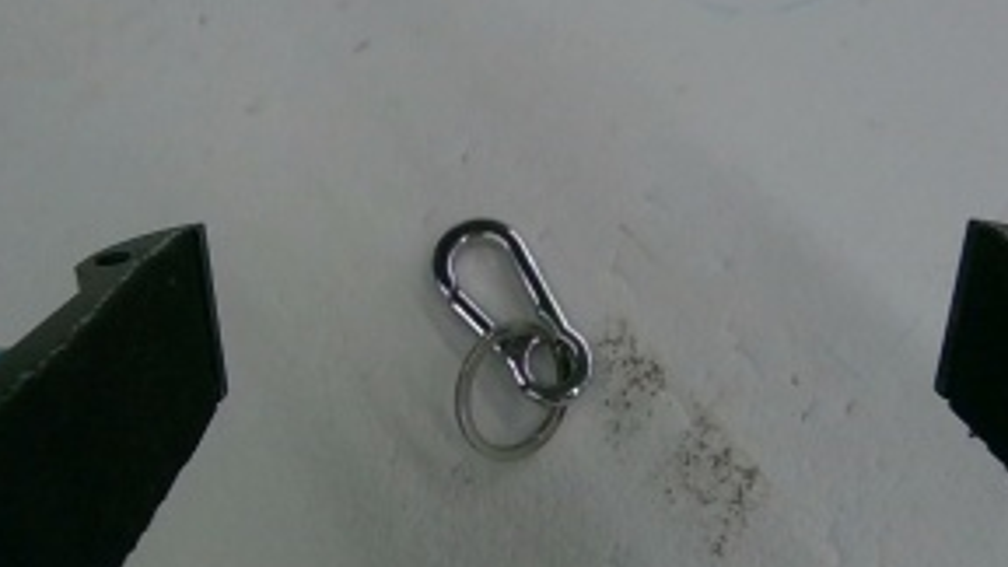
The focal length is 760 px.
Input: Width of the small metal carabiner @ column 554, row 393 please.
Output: 2.0 cm
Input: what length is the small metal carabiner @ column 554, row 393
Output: 4.8 cm
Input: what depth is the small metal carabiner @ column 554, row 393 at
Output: 17.0 cm
